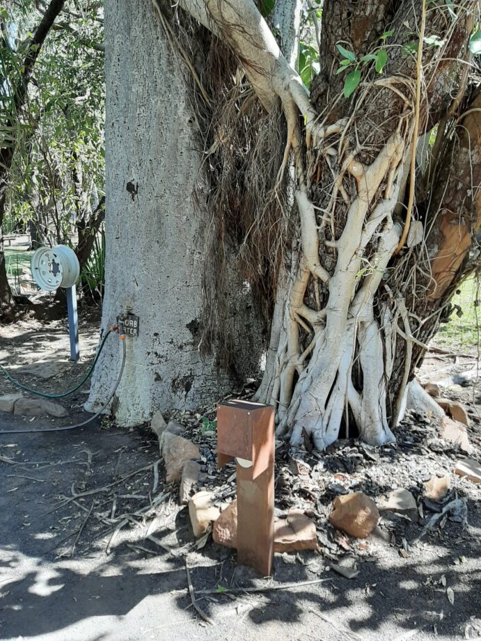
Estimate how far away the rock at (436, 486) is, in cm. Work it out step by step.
Edge pixels: (423, 486), (450, 486)
Actual span ≈ 14.2 cm
Span in the image = 450 − 423 = 27 px
Focal length ≈ 530 px
Distance from the camera = focal length × actual span / span in the image = 530 × 14.2 / 27 = 278.7 cm
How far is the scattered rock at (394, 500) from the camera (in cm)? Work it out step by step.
Edge pixels: (377, 502), (416, 502)
Actual span ≈ 19.6 cm
Span in the image = 416 − 377 = 39 px
Distance from the camera = focal length × actual span / span in the image = 530 × 19.6 / 39 = 266.4 cm
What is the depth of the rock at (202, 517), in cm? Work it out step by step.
Edge pixels: (200, 491), (200, 537)
Actual span ≈ 21.5 cm
Span in the image = 537 − 491 = 46 px
Distance from the camera = focal length × actual span / span in the image = 530 × 21.5 / 46 = 247.7 cm
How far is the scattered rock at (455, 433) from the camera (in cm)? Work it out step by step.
Edge pixels: (439, 430), (472, 448)
Actual span ≈ 23.4 cm
Span in the image = √((472 − 439)² + (448 − 430)²) = 38 px
Distance from the camera = focal length × actual span / span in the image = 530 × 23.4 / 38 = 326.4 cm
